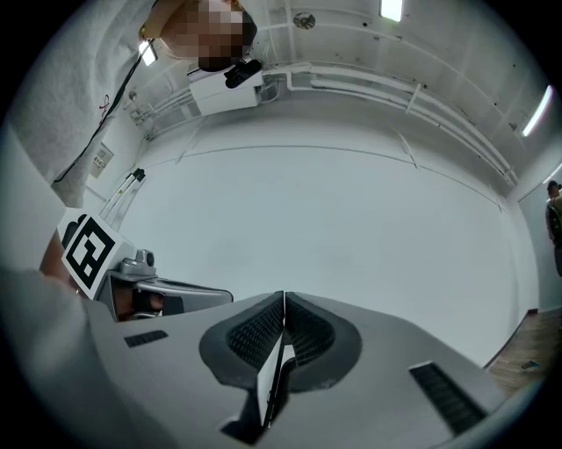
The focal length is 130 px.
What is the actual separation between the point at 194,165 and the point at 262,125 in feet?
2.961

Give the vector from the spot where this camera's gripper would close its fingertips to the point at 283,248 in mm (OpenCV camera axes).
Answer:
(13, 80, 625)

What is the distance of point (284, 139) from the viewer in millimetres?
1173

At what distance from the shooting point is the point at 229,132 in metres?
1.387

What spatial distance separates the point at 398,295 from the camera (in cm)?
54.3

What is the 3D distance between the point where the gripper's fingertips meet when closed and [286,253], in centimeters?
62.2

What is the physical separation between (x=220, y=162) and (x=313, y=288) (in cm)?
128.3

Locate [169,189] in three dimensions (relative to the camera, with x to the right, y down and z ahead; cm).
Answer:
(-115.0, -35.7, 108.4)

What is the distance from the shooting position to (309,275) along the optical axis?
655 mm

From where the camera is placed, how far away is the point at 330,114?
1.365 meters

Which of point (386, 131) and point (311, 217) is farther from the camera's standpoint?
point (386, 131)

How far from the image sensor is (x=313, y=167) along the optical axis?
0.978 meters

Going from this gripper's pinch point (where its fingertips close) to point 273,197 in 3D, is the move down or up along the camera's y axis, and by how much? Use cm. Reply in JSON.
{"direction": "up", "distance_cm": 23.7}

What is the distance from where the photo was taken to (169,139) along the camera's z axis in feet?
5.432

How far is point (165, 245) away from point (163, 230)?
0.152 m

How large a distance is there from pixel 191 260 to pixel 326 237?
2.800 feet

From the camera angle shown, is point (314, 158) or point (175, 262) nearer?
point (175, 262)

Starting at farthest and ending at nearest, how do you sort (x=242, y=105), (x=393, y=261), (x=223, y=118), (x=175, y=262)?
(x=223, y=118)
(x=242, y=105)
(x=175, y=262)
(x=393, y=261)

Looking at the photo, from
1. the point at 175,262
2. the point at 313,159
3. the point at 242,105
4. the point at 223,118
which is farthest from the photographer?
the point at 223,118

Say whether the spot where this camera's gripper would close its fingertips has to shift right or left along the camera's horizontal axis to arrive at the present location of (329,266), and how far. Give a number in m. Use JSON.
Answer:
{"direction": "right", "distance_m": 0.260}

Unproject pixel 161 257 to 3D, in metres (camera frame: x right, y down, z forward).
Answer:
(-0.909, 0.245, 0.776)

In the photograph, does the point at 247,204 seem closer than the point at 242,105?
Yes

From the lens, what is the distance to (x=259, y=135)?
126.4cm

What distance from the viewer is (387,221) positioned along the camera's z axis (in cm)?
73.2

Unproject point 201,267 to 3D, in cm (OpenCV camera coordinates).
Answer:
(-49.6, 26.6, 72.2)

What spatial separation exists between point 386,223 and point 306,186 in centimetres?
59.2

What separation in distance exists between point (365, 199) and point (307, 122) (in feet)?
3.812
